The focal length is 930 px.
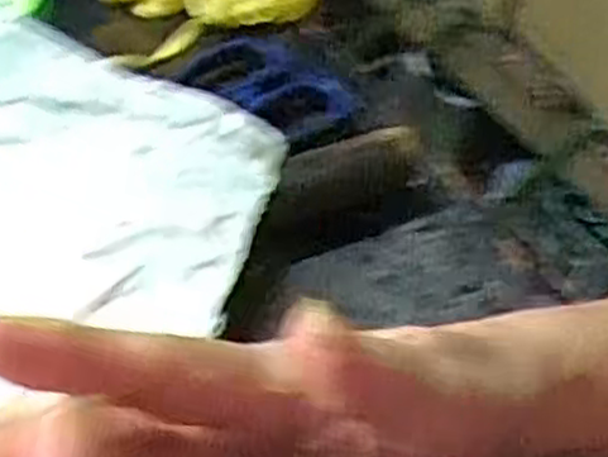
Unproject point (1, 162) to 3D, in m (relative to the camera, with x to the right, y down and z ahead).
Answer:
(-0.116, -0.025, 0.353)

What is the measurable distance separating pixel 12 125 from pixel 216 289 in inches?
4.22

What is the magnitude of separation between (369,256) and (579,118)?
720mm

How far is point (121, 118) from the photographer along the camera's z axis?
37.2 centimetres

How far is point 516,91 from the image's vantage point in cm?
111.5

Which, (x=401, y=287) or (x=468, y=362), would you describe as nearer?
(x=468, y=362)

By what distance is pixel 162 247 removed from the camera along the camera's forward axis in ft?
1.114

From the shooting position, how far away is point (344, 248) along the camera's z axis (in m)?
0.390

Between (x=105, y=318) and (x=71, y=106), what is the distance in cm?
9.9

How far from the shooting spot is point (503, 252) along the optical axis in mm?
397

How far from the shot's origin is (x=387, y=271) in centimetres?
38.1

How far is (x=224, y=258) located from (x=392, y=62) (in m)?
0.882

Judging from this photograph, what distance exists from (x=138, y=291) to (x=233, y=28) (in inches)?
8.62

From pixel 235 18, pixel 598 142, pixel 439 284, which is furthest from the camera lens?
pixel 598 142

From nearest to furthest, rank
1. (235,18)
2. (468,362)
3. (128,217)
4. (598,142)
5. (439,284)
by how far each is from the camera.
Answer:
(468,362), (128,217), (439,284), (235,18), (598,142)

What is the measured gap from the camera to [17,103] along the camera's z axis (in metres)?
0.366

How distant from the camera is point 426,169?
421mm

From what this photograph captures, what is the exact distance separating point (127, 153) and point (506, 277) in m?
0.160

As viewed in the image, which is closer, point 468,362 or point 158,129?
point 468,362

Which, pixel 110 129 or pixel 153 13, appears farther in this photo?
pixel 153 13

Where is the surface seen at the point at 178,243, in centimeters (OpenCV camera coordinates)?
(-4.7, 0.6, 34.4)

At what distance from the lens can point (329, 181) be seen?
39.4 cm

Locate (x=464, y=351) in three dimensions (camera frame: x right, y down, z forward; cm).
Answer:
(4.1, 3.2, 24.3)
